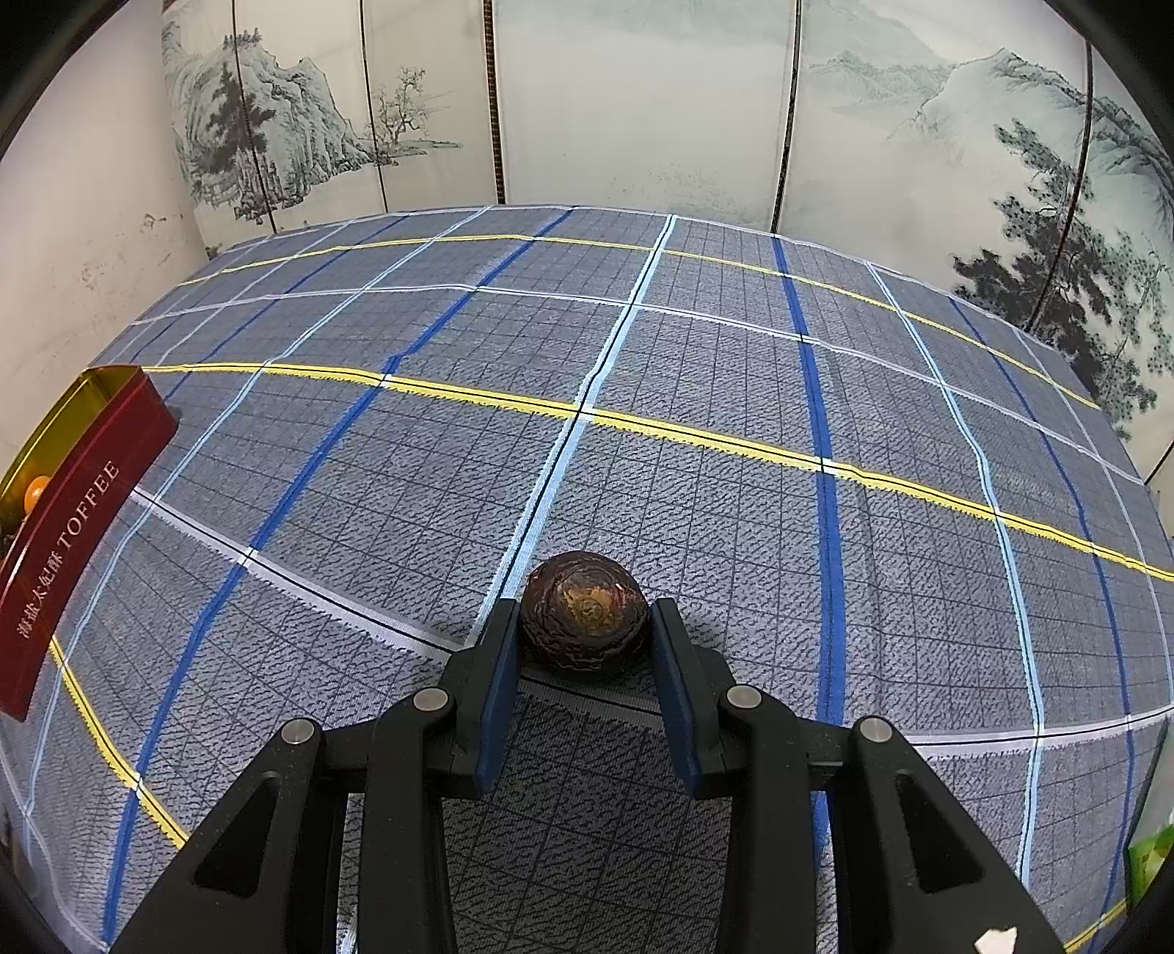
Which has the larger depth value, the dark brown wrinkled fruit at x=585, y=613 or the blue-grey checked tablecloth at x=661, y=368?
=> the blue-grey checked tablecloth
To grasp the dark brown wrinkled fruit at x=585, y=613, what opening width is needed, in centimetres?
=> roughly 3.2 cm
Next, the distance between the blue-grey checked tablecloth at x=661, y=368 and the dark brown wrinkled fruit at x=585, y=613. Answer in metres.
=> roughly 0.140 m
